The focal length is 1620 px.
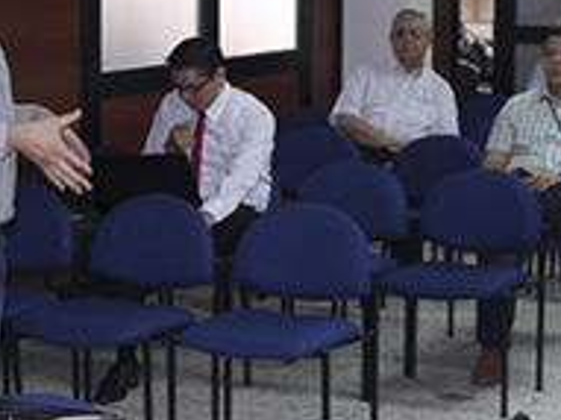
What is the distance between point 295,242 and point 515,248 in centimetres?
117

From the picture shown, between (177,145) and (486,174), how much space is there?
1.39 meters

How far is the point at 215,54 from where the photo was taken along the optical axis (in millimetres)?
6717

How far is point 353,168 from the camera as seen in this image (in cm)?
675

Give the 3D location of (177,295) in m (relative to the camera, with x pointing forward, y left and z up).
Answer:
(8.06, 0.50, -0.42)

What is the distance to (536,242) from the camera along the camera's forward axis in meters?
6.38

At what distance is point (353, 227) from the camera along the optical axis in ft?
18.3

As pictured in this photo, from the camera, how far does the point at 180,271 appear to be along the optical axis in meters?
5.71

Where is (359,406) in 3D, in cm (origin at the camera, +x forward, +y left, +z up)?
(600, -30, -73)

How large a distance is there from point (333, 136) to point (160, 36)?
1.16m

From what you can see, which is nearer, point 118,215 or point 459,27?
point 118,215

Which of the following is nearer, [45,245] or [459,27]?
[45,245]

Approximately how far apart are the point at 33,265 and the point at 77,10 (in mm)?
1923

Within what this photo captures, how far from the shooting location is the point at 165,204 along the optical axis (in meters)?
5.76

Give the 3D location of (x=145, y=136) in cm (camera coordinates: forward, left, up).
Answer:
(816, 67, 37)

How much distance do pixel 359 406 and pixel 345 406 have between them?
2.3 inches

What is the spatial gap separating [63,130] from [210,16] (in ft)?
17.3

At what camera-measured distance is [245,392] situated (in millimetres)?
6283

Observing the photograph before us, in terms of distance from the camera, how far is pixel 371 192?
6660 mm

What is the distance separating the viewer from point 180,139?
7025 mm
